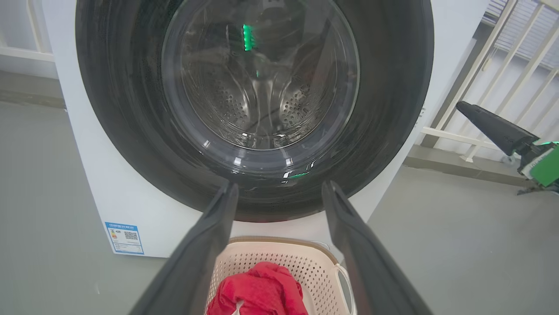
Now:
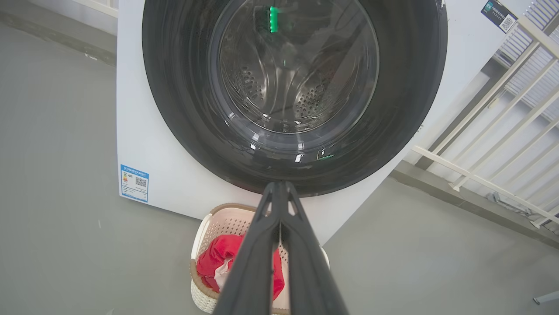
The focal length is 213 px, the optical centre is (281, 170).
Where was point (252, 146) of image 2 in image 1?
[235, 172]
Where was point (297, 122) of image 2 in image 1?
[280, 135]
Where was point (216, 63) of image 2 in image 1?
[176, 91]
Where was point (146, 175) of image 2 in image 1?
[134, 227]
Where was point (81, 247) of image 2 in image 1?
out of view
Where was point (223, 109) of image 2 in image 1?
[195, 140]
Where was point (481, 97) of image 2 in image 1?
[473, 61]
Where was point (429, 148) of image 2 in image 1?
[432, 125]
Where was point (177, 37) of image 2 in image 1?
[122, 74]
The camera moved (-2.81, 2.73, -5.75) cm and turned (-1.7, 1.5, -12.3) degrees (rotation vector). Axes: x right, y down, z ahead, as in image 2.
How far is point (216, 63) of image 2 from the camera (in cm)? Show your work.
Same point in image 1: (176, 91)
Lens distortion: small
With the camera's turn undone = (176, 91) rotated by (1.7, -1.5, 12.3) degrees = (188, 61)
Shift in x = 188 − 216 = -28 px
Pixels from centre = 188 − 281 = -93 px
Depth = (focal length × move right − pixels from centre × move ahead) / shift = (213 × (-2.81) − (-93) × (-5.75)) / (-28) = (-598.53 − 534.75) / (-28) = -1133.28 / (-28) = 40.5 cm
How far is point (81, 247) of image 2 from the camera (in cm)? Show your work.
Same point in image 1: out of view, so can't triangulate
Depth by eye ≈ 46.7 cm
